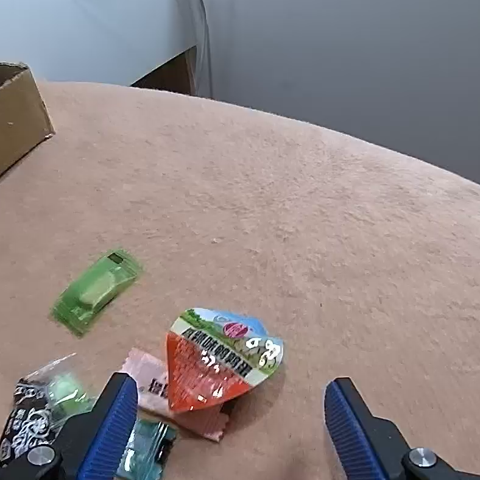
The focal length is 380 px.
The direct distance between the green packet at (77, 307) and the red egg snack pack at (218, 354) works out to 3 inches.
